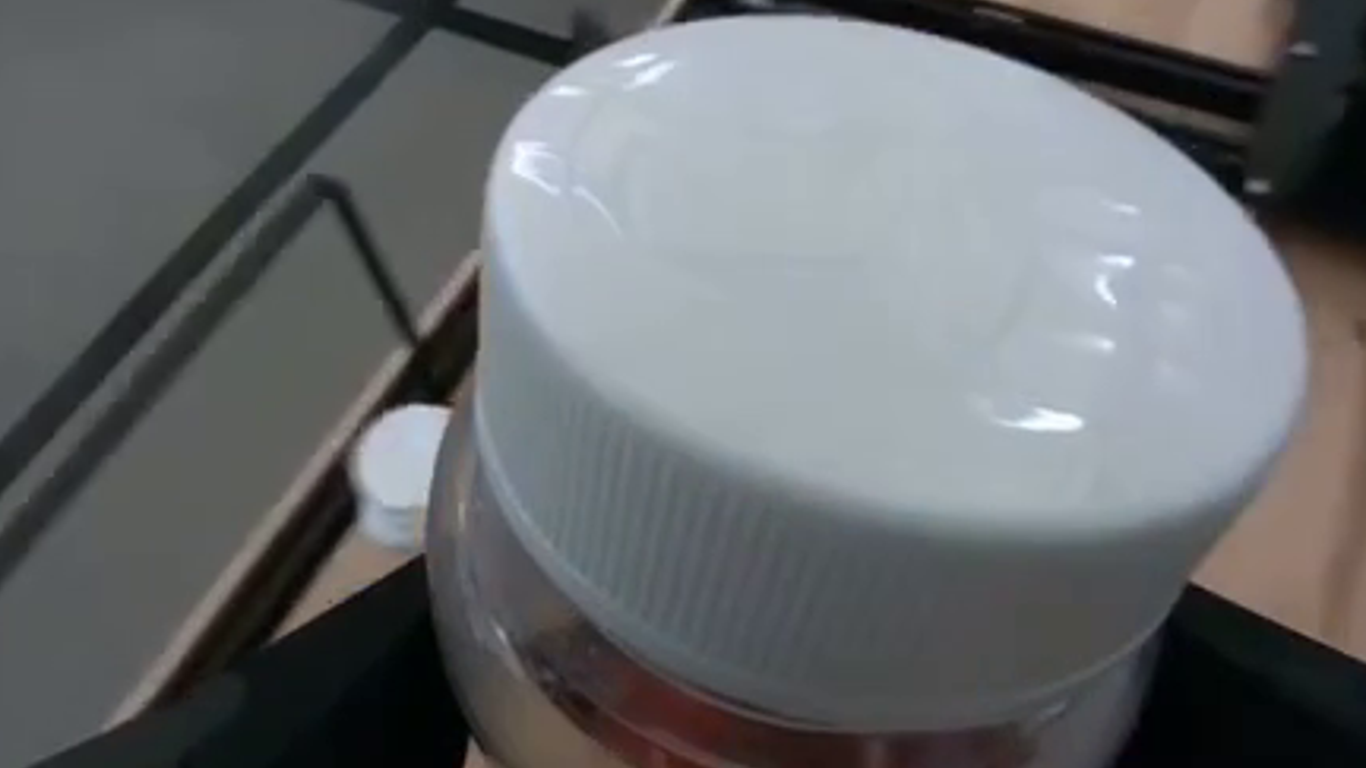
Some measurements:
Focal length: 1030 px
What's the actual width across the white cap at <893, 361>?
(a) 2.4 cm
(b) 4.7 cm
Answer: b
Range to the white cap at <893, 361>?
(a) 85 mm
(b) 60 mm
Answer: b
